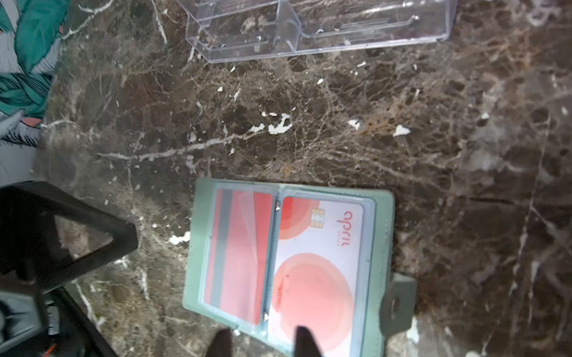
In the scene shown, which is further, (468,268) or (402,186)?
(402,186)

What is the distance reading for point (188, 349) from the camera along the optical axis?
0.766ft

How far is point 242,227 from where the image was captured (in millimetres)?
208

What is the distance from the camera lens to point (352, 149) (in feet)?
0.608

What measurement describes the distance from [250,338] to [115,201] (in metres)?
0.234

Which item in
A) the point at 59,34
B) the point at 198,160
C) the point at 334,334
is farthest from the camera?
the point at 59,34

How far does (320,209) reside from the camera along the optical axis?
7.11 inches

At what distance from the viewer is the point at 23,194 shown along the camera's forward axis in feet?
0.513

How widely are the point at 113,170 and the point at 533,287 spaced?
1.275 feet

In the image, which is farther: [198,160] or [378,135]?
[198,160]

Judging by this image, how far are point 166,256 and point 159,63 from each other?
20.5 centimetres

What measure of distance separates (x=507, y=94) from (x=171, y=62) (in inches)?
11.59

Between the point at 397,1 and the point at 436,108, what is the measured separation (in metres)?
0.071

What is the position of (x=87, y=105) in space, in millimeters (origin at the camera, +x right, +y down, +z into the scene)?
(-303, -105, 406)

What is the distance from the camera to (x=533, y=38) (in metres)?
0.148

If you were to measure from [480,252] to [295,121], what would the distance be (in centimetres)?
13.0

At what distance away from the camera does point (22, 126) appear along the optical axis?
51.7cm

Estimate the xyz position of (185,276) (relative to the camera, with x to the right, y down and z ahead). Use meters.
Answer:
(-0.087, 0.080, 0.236)

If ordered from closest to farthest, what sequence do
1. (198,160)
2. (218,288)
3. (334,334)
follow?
(334,334)
(218,288)
(198,160)

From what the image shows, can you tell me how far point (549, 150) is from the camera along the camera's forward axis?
139mm

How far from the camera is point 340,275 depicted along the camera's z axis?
0.554 ft

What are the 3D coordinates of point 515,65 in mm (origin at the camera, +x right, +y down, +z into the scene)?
(111, -52, 150)

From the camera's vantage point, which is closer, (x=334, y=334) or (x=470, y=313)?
(x=470, y=313)
